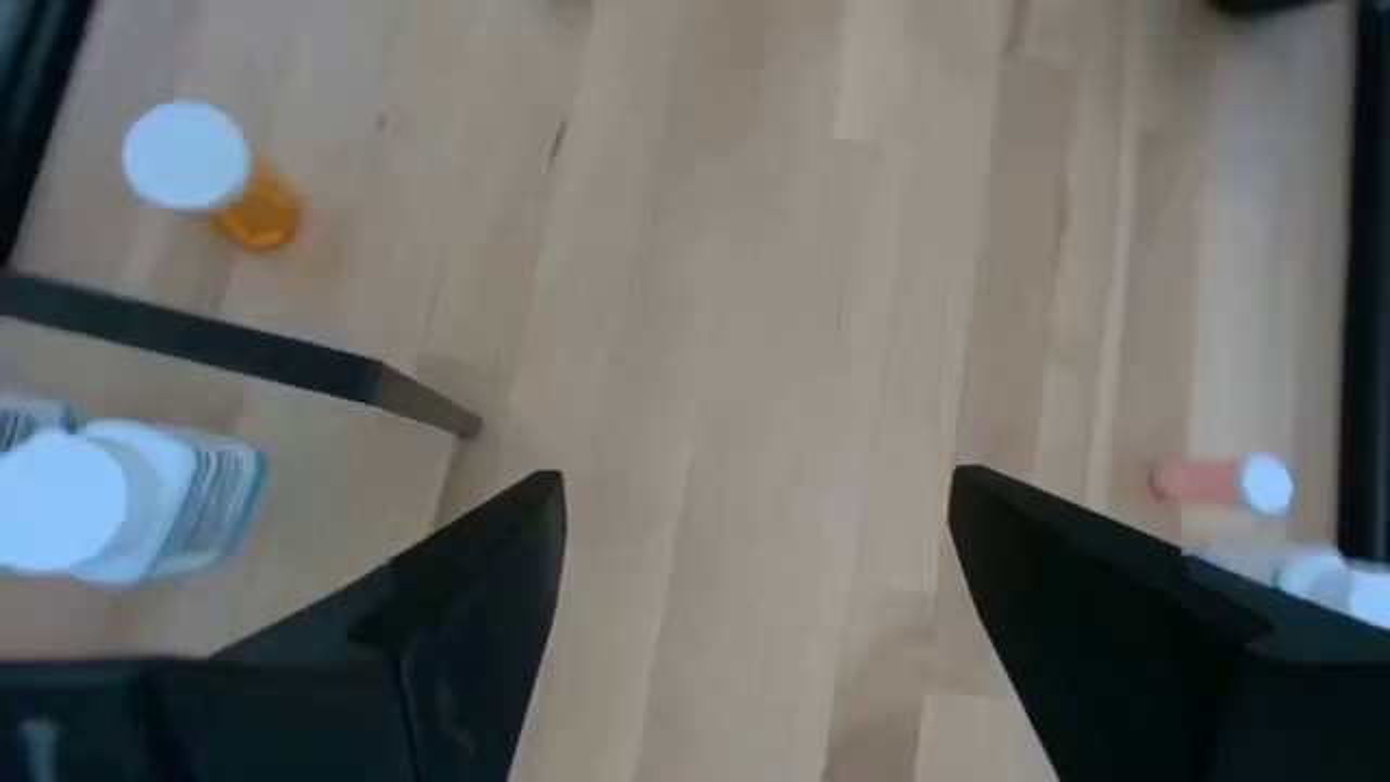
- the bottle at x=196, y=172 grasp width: 3.8 centimetres
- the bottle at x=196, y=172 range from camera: 27.8 centimetres
